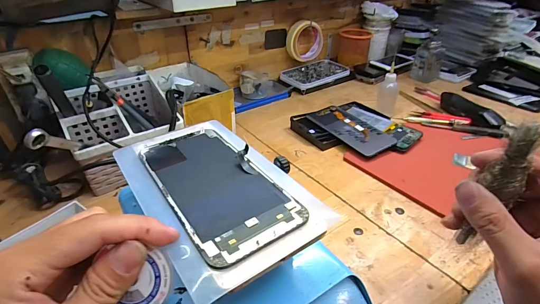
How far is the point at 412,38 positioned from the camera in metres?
0.881

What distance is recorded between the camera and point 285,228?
0.200m

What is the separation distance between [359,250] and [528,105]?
0.544 meters

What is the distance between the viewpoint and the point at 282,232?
197 millimetres

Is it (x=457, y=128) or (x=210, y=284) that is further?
(x=457, y=128)

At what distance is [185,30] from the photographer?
58.9 cm

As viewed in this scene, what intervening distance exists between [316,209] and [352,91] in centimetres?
56.9

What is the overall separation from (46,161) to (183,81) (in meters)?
0.254

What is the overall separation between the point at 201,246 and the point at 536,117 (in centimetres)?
69.5

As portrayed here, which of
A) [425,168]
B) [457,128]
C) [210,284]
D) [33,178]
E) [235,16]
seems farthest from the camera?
[235,16]

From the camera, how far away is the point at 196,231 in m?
0.199

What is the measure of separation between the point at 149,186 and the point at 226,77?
1.599 ft

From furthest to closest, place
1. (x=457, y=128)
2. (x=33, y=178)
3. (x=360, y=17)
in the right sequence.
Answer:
1. (x=360, y=17)
2. (x=457, y=128)
3. (x=33, y=178)

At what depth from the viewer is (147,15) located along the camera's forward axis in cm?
51.5

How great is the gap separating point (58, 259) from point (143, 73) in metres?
0.429

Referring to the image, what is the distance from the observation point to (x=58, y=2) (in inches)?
17.72

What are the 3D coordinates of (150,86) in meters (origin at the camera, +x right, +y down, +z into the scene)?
(-0.208, -0.114, 0.537)

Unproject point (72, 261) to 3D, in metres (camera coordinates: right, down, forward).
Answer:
(-0.102, 0.056, 0.159)

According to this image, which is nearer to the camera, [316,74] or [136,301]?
[136,301]

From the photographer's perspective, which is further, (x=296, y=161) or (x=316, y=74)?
(x=316, y=74)

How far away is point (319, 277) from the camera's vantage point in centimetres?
23.4

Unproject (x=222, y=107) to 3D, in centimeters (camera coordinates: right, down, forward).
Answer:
(-7.8, -7.4, 51.3)

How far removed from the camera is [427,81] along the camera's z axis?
76.7cm
